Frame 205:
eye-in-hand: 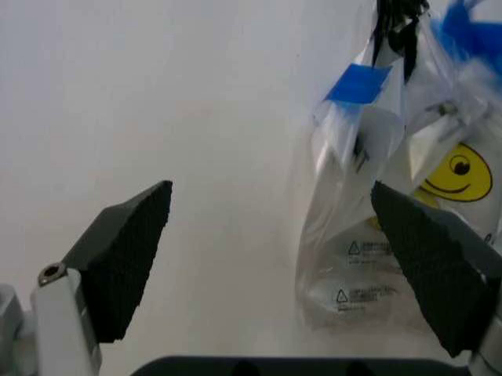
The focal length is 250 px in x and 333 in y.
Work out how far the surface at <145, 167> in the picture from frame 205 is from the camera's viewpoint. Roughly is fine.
401 mm

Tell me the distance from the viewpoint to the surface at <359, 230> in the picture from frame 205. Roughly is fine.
436 mm

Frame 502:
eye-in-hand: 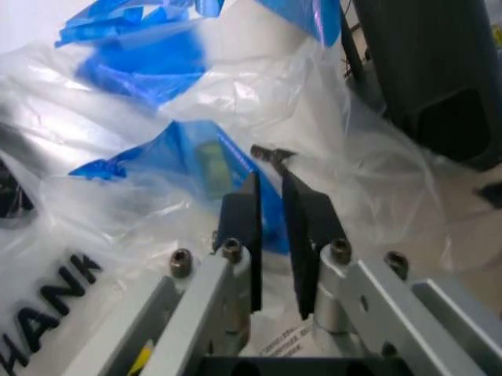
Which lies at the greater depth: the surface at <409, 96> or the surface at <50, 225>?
the surface at <409, 96>

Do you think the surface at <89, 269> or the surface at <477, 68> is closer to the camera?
the surface at <89, 269>

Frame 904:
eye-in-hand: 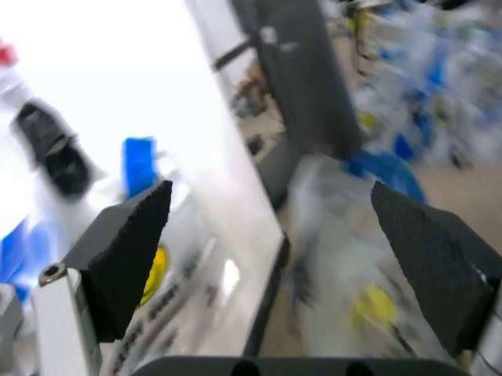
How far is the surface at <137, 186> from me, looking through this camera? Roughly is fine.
427 mm

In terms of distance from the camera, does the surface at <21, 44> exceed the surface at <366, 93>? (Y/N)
N

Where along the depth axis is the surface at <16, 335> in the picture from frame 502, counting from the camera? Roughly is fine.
213 mm

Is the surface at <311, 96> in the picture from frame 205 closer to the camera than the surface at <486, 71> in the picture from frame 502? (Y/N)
Y

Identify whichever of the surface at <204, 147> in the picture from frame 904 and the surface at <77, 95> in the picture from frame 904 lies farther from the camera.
the surface at <204, 147> in the picture from frame 904

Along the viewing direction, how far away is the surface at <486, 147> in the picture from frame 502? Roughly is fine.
552 mm

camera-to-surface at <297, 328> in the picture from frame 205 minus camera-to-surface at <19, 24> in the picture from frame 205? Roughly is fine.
134 mm

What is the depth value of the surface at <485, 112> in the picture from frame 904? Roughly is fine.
680 mm

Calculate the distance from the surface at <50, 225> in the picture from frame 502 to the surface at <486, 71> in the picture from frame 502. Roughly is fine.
767 mm

